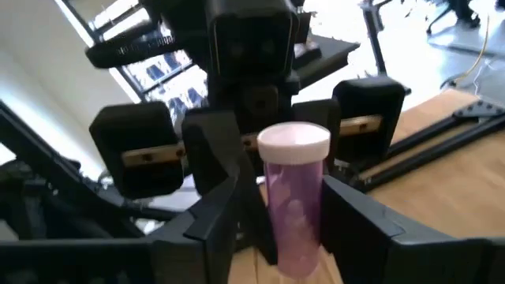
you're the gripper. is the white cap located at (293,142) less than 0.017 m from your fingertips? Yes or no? no
